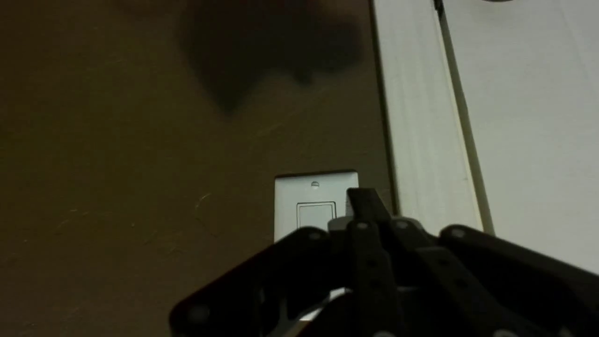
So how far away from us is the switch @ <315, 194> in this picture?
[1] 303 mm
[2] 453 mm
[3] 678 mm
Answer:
[1]
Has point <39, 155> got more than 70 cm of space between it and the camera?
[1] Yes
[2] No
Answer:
[2]
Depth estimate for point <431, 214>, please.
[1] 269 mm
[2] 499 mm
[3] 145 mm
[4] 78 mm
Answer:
[1]
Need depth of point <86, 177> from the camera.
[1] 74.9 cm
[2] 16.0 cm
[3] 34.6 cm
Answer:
[3]
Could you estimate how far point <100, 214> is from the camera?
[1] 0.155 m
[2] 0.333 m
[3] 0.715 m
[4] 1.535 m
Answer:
[2]
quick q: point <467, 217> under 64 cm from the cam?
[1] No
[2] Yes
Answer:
[2]
